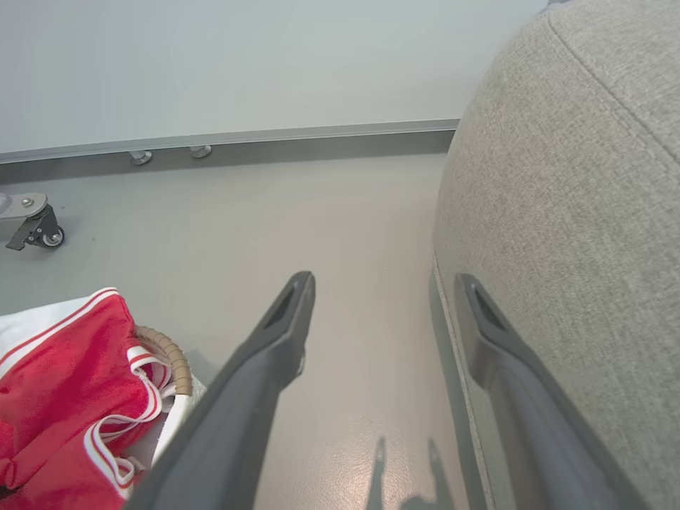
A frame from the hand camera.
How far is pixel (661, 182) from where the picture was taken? 4.4 inches.
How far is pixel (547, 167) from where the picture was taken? 6.1 inches.
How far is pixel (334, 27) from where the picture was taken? 17.6 inches.
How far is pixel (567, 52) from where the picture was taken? 6.5 inches.
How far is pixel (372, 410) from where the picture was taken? 14.9 inches.
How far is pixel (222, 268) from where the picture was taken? 20.3 inches.
